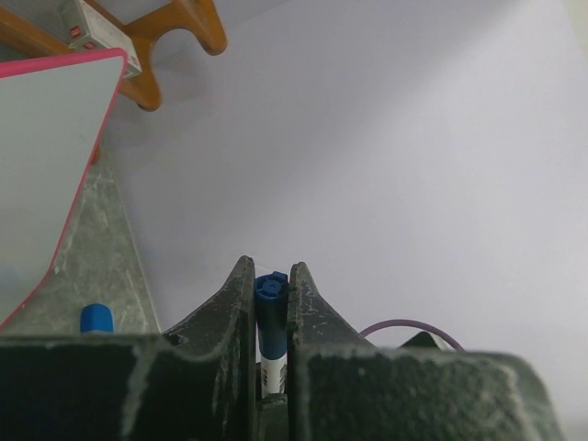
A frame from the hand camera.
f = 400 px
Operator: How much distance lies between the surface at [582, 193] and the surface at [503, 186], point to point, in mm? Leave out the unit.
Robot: 123
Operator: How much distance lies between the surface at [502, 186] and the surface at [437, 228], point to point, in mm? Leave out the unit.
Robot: 127
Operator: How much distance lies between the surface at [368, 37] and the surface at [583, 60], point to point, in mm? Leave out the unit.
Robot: 361
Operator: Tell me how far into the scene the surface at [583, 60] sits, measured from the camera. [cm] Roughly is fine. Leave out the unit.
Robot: 66
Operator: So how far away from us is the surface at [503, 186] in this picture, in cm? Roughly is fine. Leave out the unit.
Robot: 67
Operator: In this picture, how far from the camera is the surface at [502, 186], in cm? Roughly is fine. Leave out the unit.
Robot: 67
